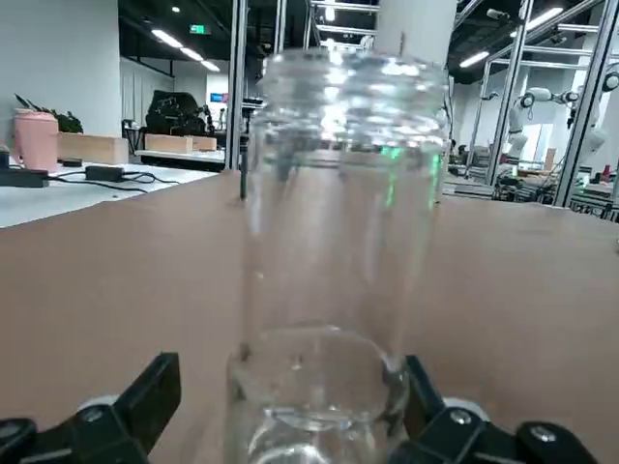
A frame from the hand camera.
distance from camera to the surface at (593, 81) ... 122 cm
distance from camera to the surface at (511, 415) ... 21 cm
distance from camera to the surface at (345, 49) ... 8 cm
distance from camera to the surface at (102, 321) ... 26 cm
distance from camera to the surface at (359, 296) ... 10 cm
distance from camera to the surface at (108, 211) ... 60 cm
